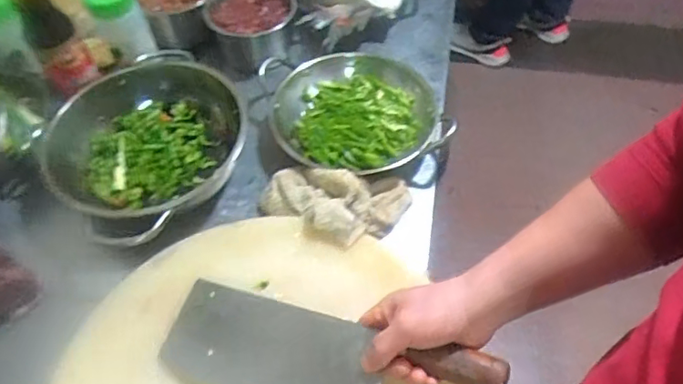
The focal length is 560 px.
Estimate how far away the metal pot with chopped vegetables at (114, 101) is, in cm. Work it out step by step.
Opposite edges: (60, 201), (231, 81)
Actual size ≈ 26.9 cm
Size in pixels = sqrt((231 - 60)^2 + (201 - 81)^2) = 209 px
Distance from the camera = focal length * actual size / size in pixels = 560 * 26.9 / 209 = 72.1 cm
